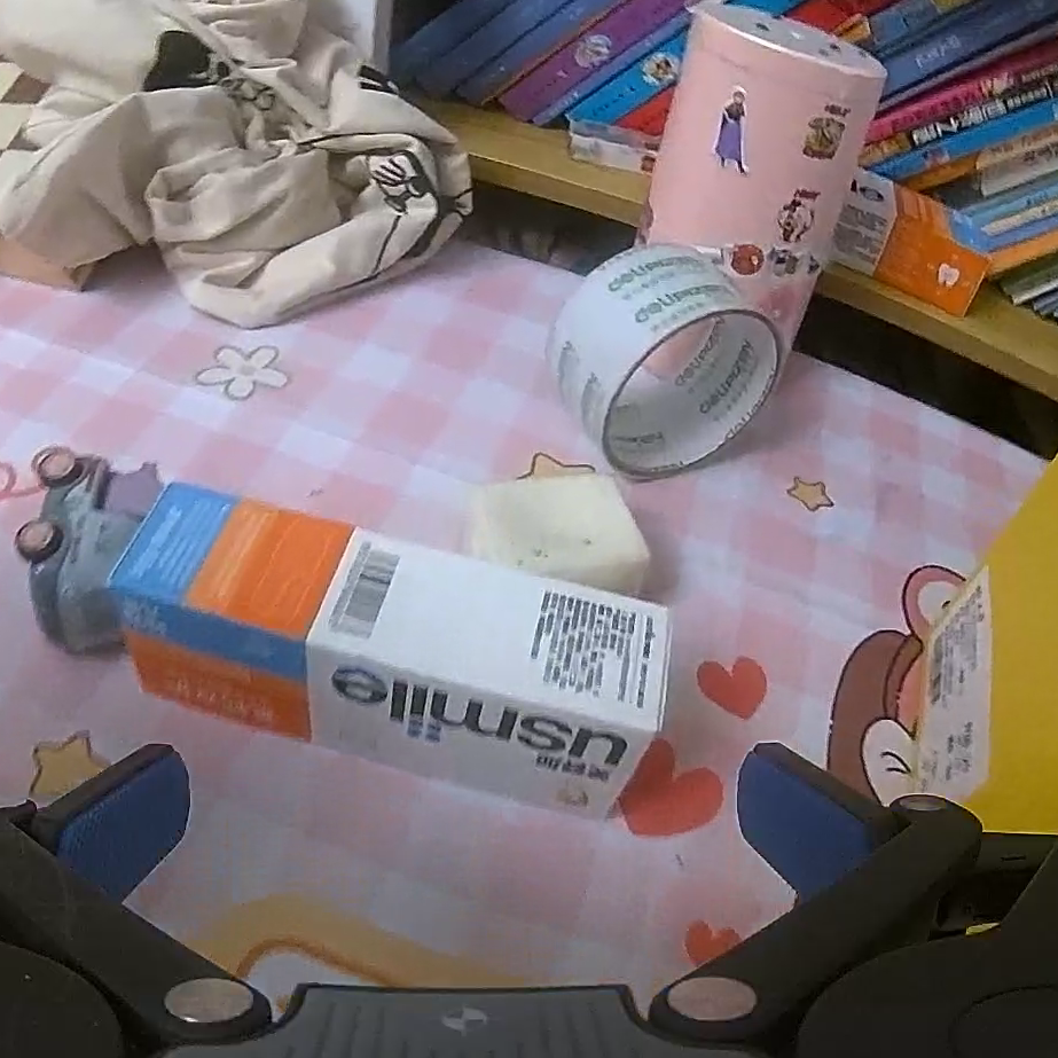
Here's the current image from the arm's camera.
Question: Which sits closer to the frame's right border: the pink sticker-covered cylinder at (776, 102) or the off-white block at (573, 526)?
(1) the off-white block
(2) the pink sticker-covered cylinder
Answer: 2

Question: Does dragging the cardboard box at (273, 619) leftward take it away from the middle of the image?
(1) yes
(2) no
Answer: 1

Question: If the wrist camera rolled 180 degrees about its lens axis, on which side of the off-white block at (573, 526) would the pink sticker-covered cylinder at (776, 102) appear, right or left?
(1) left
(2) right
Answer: 1

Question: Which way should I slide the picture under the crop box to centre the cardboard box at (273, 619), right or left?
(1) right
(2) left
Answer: 1

